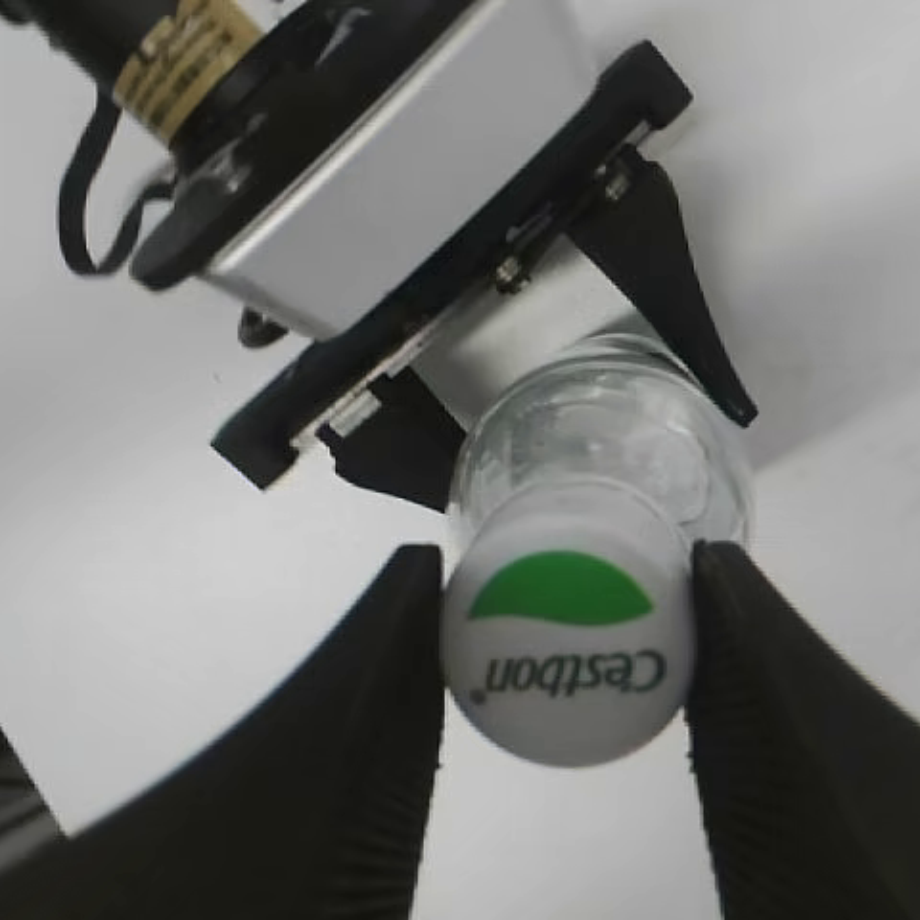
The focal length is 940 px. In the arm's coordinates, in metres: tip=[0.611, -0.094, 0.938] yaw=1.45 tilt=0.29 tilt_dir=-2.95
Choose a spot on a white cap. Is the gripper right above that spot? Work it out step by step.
White cap: pixel (568, 614)
Spot straight below the gripper: (570, 623)
Offset right in the image ≈ 0.000 m
Offset up in the image ≈ 0.006 m
Image right, in the arm's axes = (cos(yaw), sin(yaw)) = (cos(1.45), sin(1.45)) = (0.121, 0.993)
Image up, in the arm's axes = (-sin(yaw), cos(yaw)) = (-0.993, 0.121)
Move = offset right * image right + offset up * image up = 0.000 * (0.121, 0.993) + 0.006 * (-0.993, 0.121) = (-0.006, 0.001) m
New position = tip + move = (0.611, -0.094) + (-0.006, 0.001) = (0.605, -0.093) m
Distance to move = sqrt((-0.006)^2 + 0.001^2) = 0.006 m
Lined up (within 0.02 m)? 0.006 < 0.02, so yes
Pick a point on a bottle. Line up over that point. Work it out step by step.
Bottle: pixel (610, 455)
Spot straight below the gripper: (570, 623)
Offset right in the image ≈ 0.004 m
Offset up in the image ≈ 0.015 m
Image right, in the arm's axes = (cos(yaw), sin(yaw)) = (cos(1.45), sin(1.45)) = (0.121, 0.993)
Image up, in the arm's axes = (-sin(yaw), cos(yaw)) = (-0.993, 0.121)
Move = offset right * image right + offset up * image up = 0.004 * (0.121, 0.993) + 0.015 * (-0.993, 0.121) = (-0.014, 0.006) m
New position = tip + move = (0.611, -0.094) + (-0.014, 0.006) = (0.597, -0.088) m
Distance to move = sqrt((-0.014)^2 + 0.006^2) = 0.015 m
Lined up to begin with (within 0.02 m)? 0.015 < 0.02, so yes
